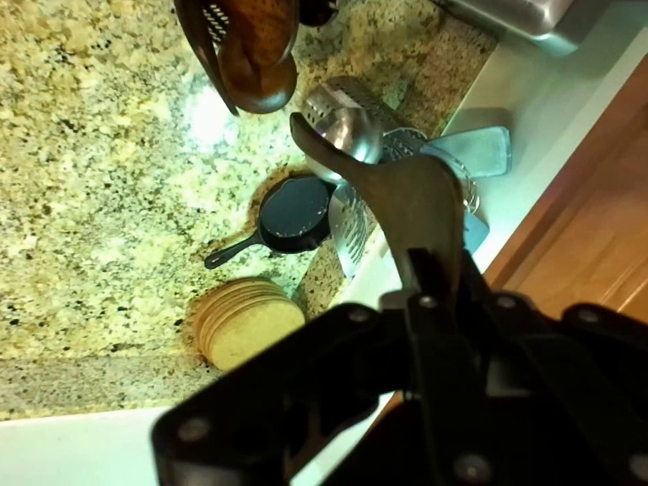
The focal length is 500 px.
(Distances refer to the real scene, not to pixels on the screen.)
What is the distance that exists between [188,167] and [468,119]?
423mm

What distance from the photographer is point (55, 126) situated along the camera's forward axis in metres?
0.623

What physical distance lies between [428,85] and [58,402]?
75.7 centimetres

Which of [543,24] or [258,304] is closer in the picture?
[543,24]

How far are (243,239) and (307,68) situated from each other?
0.995ft

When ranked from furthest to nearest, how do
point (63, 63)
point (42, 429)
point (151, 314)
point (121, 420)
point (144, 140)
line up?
point (151, 314) → point (121, 420) → point (42, 429) → point (144, 140) → point (63, 63)

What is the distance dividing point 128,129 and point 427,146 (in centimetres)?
39.4

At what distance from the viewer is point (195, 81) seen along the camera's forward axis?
2.176ft

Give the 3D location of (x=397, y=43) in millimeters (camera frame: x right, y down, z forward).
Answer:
(115, -309, 762)

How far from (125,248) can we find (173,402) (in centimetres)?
28.4

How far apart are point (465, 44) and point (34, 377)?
32.87 inches

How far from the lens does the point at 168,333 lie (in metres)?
0.912

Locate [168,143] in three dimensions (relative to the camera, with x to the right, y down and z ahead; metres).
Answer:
(-0.214, -0.138, 0.698)

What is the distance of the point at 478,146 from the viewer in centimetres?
69.6

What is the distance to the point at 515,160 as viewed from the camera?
0.683 metres

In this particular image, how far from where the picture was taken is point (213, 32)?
0.447m

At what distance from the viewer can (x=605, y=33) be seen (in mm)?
589

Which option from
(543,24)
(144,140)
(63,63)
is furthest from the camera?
(144,140)

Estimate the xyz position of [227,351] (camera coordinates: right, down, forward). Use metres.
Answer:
(-0.173, 0.196, 0.905)

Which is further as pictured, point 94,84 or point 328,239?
point 328,239

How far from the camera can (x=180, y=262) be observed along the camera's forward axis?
0.830 metres

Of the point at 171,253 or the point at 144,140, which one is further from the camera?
the point at 171,253

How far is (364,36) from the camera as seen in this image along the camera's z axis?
73.0 cm
